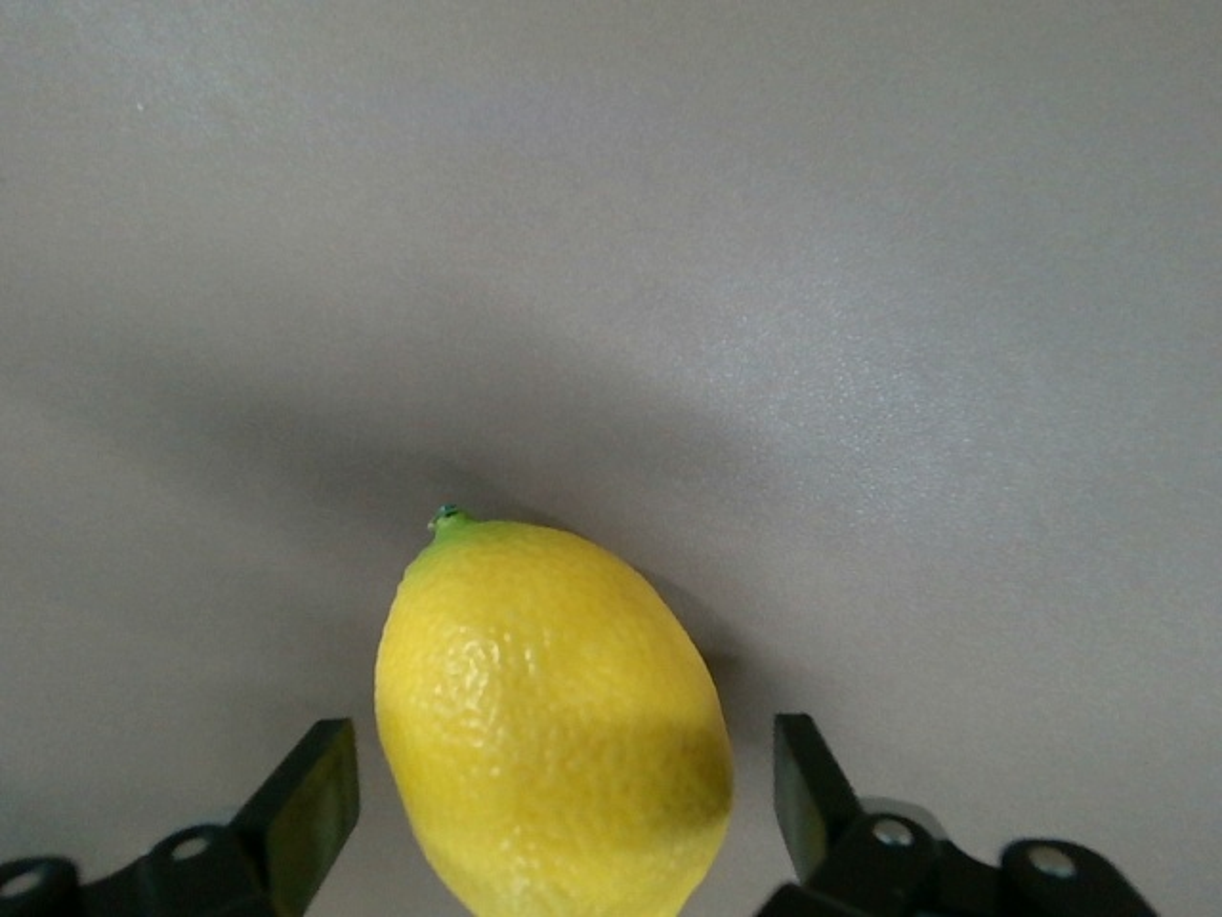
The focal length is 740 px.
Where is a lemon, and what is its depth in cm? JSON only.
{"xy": [554, 736], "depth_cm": 12.4}
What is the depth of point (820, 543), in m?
0.171
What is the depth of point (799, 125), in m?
0.164
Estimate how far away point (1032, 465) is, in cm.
16.7
